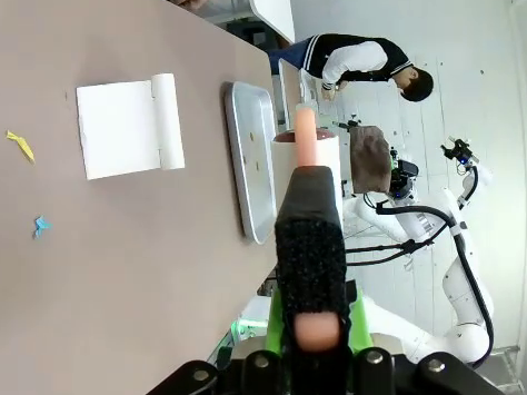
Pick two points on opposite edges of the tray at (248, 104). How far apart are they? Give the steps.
True size ≈ 36.5 cm
Edge pixels: (246, 83), (264, 240)
Size in the image = sqrt((264 - 246)^2 + (240 - 83)^2) = 158 px
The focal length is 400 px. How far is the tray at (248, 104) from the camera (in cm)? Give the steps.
Depth = focal length * true size / size in the image = 400 * 36.5 / 158 = 92.4 cm
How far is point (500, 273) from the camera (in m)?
3.37
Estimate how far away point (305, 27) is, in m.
3.62
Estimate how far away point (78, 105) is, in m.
0.40
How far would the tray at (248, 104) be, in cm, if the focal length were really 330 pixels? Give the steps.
Depth = focal length * true size / size in the image = 330 * 36.5 / 158 = 76.2 cm
